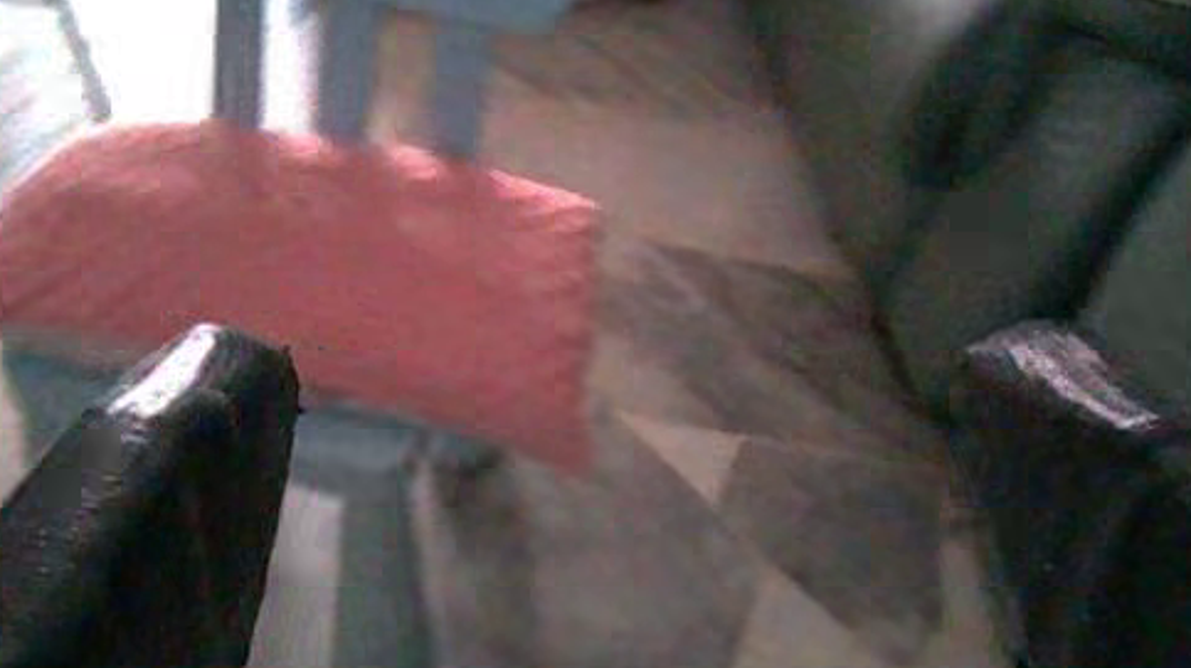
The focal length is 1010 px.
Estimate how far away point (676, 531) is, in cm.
99.3
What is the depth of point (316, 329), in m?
0.646
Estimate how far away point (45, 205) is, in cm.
67.4
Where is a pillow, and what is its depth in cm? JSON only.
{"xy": [420, 279], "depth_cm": 67.9}
